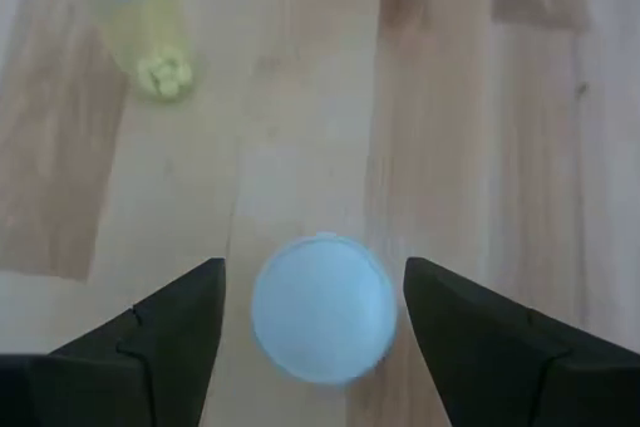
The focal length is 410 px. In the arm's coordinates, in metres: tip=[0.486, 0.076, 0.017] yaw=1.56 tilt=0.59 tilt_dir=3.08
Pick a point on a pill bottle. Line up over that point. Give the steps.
Pill bottle: pixel (325, 313)
Spot straight below the gripper: (318, 272)
Gap right in the image ≈ -0.003 m
Gap up in the image ≈ -0.009 m
Image right, in the arm's axes = (cos(yaw), sin(yaw)) = (cos(1.56), sin(1.56)) = (0.011, 1.000)
Image up, in the arm's axes = (-sin(yaw), cos(yaw)) = (-1.000, 0.011)
Move = gap right × image right + gap up × image up = -0.003 × (0.011, 1.000) + (-0.009) × (-1.000, 0.011) = (0.009, -0.003) m
New position = tip + move = (0.486, 0.076) + (0.009, -0.003) = (0.495, 0.073) m
Distance to move = √(0.009² + (-0.003)²) = 0.009 m
Already lined up (within 0.02 m)? 0.009 < 0.02, so yes
